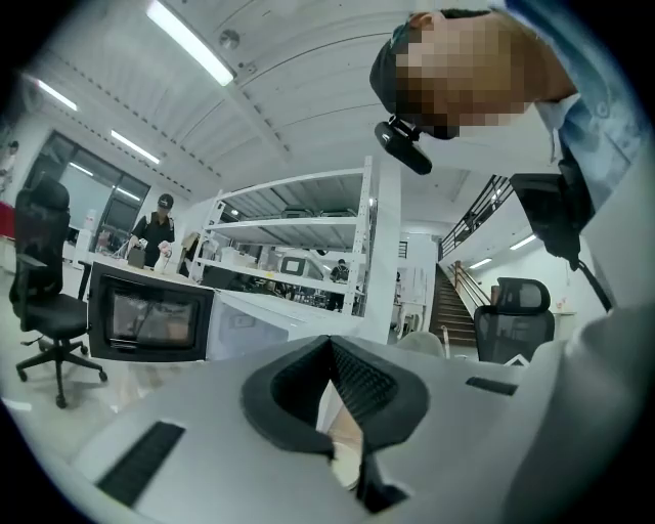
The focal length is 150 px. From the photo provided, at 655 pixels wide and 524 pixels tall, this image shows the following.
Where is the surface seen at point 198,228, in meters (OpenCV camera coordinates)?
(-3.761, -0.975, 3.658)

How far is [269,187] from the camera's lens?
1.345m

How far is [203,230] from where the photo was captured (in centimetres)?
161.1

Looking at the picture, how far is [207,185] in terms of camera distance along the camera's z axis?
9.592ft

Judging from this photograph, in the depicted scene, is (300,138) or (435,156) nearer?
(435,156)

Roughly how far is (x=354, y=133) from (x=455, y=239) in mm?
5060

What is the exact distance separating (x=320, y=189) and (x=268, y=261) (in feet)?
2.737

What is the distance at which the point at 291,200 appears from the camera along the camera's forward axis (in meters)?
1.585

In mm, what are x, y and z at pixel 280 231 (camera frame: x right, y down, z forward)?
(-431, -283, 1384)

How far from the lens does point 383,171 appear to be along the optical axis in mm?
1430

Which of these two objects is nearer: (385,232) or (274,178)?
(385,232)

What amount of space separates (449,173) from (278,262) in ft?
16.058

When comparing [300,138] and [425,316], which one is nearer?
[300,138]

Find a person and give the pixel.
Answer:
(157, 227)

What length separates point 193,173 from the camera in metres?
2.478

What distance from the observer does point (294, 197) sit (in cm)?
151.6

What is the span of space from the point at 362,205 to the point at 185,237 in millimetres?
4813

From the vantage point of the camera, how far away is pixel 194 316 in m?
0.354
